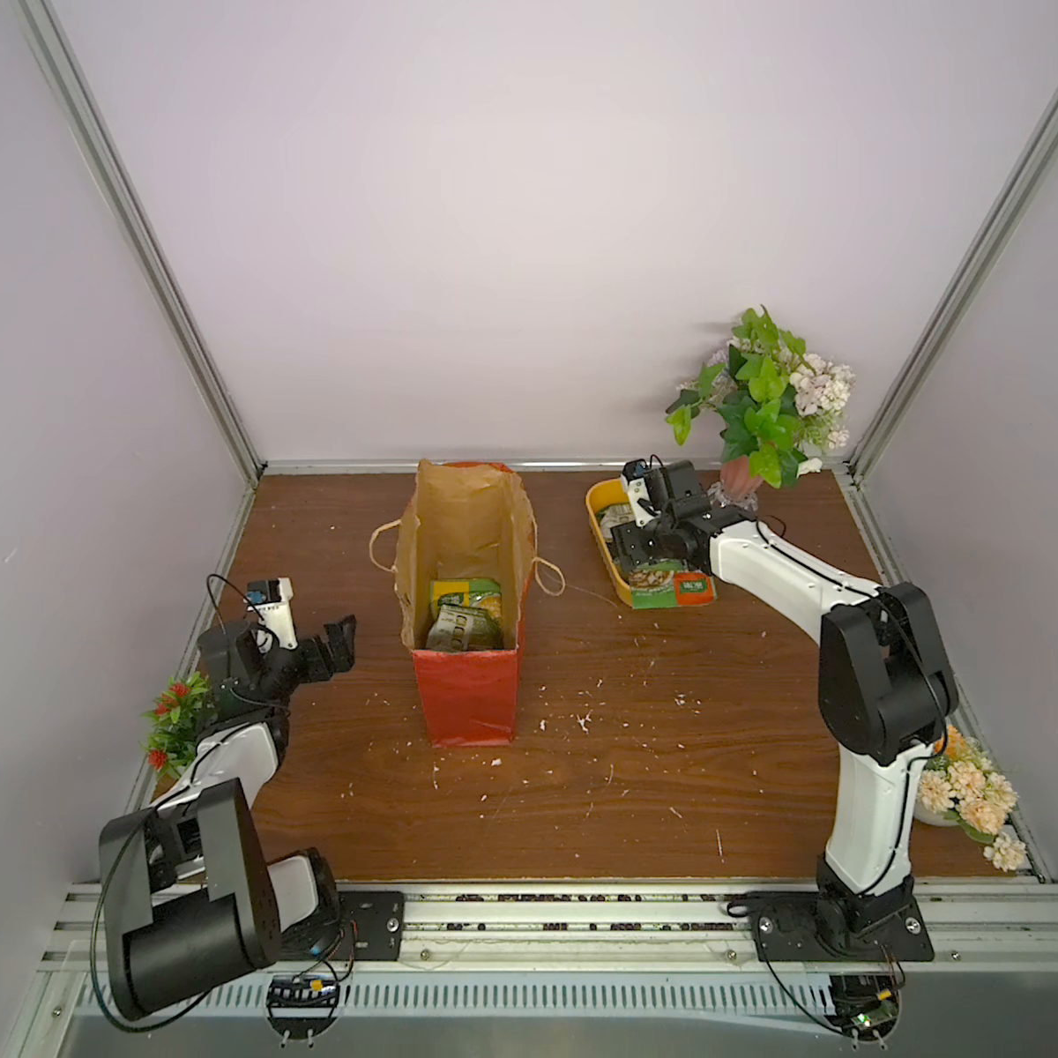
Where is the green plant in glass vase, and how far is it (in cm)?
(765, 389), 88.8 cm
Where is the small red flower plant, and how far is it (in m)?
(182, 711), 0.757 m
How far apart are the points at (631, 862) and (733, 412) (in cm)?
61.5
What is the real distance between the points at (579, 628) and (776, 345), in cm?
51.7
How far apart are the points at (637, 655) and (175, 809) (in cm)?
67.1
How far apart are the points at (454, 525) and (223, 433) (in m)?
0.503
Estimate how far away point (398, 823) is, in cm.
83.1
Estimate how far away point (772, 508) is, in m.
1.160
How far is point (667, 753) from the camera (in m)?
0.882
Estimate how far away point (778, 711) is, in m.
0.923
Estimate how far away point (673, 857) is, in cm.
79.9
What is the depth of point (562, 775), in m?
0.865
